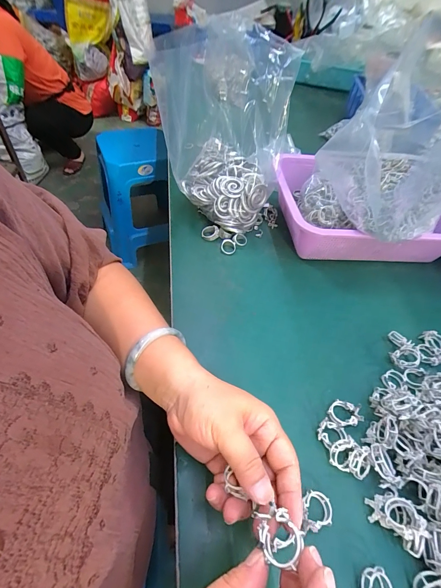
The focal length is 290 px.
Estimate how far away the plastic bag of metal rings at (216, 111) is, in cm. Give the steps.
Edges: (224, 17), (225, 230)
True size ≈ 32.0 cm
Size in pixels = √((225 − 224)² + (230 − 17)²) = 213 px
Depth = focal length × true size / size in pixels = 290 × 32.0 / 213 = 43.6 cm
